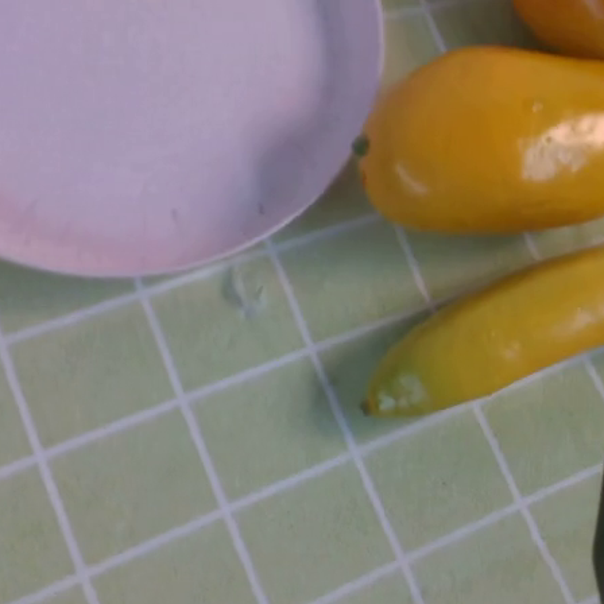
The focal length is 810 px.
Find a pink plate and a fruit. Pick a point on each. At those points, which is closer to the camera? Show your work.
Pink plate: at (117, 138), depth ~ 29.9 cm
Fruit: at (499, 140), depth ~ 26.2 cm
Depths: 26.2 < 29.9
Answer: fruit
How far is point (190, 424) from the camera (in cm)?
27.9
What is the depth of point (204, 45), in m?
0.31
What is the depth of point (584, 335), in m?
0.27
